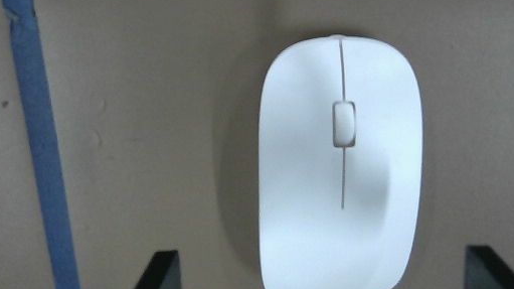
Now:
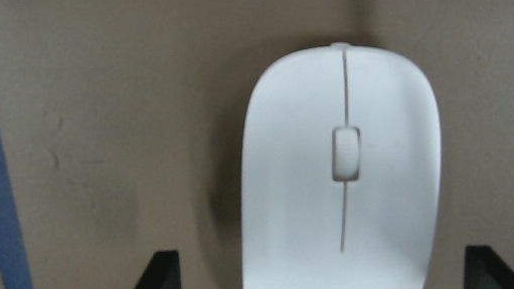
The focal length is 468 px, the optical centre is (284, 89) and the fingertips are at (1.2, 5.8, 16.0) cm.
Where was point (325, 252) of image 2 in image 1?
[328, 211]
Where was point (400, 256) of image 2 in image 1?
[391, 217]
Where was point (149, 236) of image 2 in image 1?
[177, 206]
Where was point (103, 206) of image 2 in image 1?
[138, 178]
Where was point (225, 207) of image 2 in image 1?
[243, 180]
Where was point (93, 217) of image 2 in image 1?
[129, 187]
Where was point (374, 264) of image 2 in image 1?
[369, 224]
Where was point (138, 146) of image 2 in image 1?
[169, 125]
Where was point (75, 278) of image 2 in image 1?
[113, 246]
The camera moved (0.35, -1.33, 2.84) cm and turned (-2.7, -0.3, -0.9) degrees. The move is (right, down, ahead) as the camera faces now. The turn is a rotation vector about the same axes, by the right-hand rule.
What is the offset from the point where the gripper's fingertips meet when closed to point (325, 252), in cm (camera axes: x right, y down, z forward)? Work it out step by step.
Match in image 1: (328, 211)
Lens distortion: small
Corrected for the turn = (328, 211) rotated by (2.7, 0.3, 0.9) degrees = (328, 188)
Parallax in y = 188 - 252 = -64 px
Pixels from centre = 188 - 89 = 99 px
Depth = (focal length * move down - pixels from centre * move ahead) / parallax = (468 * (-1.33) - 99 * 2.84) / (-64) = (-622.44 - 281.16) / (-64) = -903.6 / (-64) = 14.1 cm
Right of the camera = (x - centre x) * depth / focal length = (325 - 284) * 14.1 / 468 = 1.2 cm
Down from the camera = (y - centre y) * depth / focal length = (252 - 89) * 14.1 / 468 = 4.9 cm
From the fingertips = (right, down, depth) - fingertips = (1.2, 4.9, 14.1) - (1.2, 5.8, 16.0) = (0.0, -0.9, -1.9) cm
Would the fingertips close on that exact spot? maybe
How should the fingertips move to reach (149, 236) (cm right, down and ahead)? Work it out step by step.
Match in image 1: (177, 206)
Lens distortion: small
Corrected for the turn = (177, 206) rotated by (2.7, 0.3, 0.9) degrees = (179, 181)
Parallax in y = 181 - 236 = -55 px
Pixels from centre = 181 - 89 = 92 px
Depth = (focal length * move down - pixels from centre * move ahead) / parallax = (468 * (-1.33) - 92 * 2.84) / (-55) = (-622.44 - 261.28) / (-55) = -883.72 / (-55) = 16.1 cm
Right of the camera = (x - centre x) * depth / focal length = (149 - 284) * 16.1 / 468 = -4.6 cm
Down from the camera = (y - centre y) * depth / focal length = (236 - 89) * 16.1 / 468 = 5.1 cm
From the fingertips = (right, down, depth) - fingertips = (-4.6, 5.1, 16.1) - (1.2, 5.8, 16.0) = (-5.8, -0.7, 0.1) cm
Would the fingertips close on that exact spot? no
